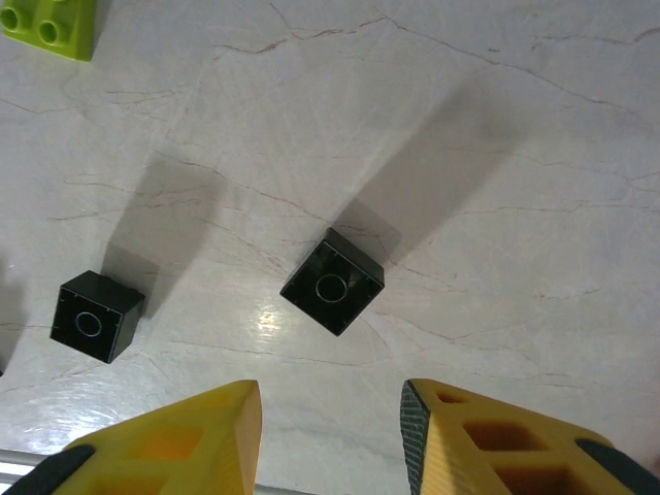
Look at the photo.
Prompt: If arms enter from the left and right edges of the photo and the nearer arm always does the grasp, should the left arm take the black cube near (97, 314)?
Response: yes

Prompt: Suppose the picture is rotated 270 degrees clockwise. Is the green lego near (58, 26) then in the bottom or top half?
Response: bottom

Prompt: Which has less clearance from the photo's top edge, the green lego near (58, 26) or the black cube near (97, 314)?
Response: the green lego

